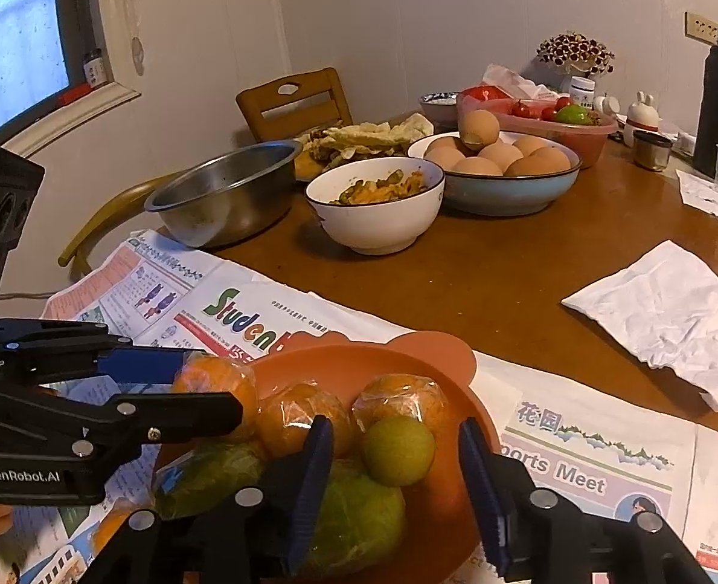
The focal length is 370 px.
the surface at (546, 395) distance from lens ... 17.0 cm
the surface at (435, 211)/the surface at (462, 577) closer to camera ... the surface at (462, 577)
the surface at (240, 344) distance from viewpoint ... 24.1 cm
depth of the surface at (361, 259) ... 31.0 cm
